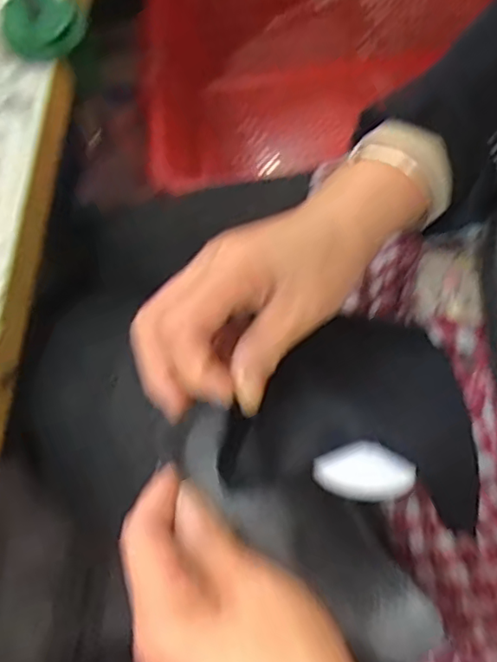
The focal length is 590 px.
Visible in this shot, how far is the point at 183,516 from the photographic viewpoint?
10.62 inches

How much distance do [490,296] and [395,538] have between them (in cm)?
15.2

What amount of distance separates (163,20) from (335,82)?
323 mm

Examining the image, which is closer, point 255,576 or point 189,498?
point 255,576

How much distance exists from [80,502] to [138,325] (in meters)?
0.196

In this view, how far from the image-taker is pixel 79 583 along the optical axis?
988 millimetres

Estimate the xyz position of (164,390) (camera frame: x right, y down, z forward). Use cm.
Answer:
(-4.2, 2.9, 28.8)

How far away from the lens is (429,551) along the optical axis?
0.341 meters

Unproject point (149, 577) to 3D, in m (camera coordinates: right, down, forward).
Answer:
(-0.041, 0.101, 0.241)

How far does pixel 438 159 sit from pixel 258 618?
0.805 ft

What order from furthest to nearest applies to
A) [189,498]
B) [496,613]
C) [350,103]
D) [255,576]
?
[350,103], [496,613], [189,498], [255,576]

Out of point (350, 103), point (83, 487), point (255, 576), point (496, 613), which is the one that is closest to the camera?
point (255, 576)

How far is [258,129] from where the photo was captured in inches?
38.57

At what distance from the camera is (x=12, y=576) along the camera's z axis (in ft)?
3.071

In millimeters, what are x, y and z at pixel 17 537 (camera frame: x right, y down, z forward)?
(-378, 338, 955)

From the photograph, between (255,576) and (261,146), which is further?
(261,146)

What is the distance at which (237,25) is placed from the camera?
3.220ft

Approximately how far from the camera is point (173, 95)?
939 mm

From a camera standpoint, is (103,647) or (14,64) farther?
(103,647)

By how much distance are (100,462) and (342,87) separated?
2.745ft

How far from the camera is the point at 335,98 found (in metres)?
1.016

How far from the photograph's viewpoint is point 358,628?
0.279 meters

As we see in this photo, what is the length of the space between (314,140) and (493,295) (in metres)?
0.747
